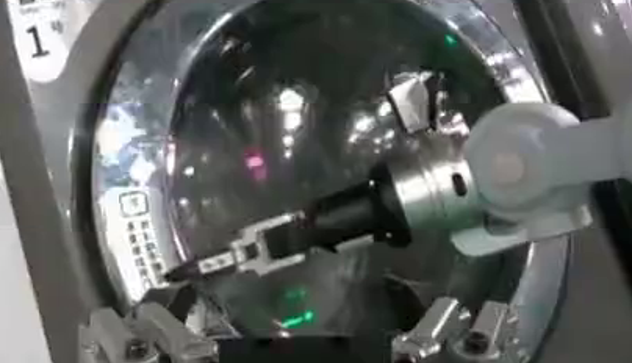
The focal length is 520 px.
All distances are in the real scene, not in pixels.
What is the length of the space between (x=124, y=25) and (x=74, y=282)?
265 mm

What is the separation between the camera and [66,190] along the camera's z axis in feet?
1.603

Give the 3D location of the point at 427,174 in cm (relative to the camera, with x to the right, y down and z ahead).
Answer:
(8.5, -0.6, 40.7)

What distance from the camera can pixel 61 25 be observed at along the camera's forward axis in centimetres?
50.0

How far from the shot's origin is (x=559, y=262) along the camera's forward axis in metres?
0.622

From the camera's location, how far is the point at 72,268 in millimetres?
482

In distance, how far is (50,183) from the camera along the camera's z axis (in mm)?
485

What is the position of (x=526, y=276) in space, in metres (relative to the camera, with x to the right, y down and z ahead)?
(0.235, 0.106, 0.608)

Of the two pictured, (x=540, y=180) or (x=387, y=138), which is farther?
(x=387, y=138)

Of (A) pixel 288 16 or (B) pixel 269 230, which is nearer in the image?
(B) pixel 269 230

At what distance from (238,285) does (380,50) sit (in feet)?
1.064

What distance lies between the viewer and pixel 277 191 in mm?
566

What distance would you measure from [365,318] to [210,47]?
33.6 cm

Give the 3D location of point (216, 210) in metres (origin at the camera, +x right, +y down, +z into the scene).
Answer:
(-0.106, 0.031, 0.544)

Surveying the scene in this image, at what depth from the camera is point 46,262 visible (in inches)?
19.12

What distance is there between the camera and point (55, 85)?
49.3 centimetres

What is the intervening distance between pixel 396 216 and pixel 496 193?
0.247 ft

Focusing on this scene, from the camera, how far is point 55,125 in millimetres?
490

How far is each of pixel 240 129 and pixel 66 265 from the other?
0.227 m

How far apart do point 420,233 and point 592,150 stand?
133 millimetres
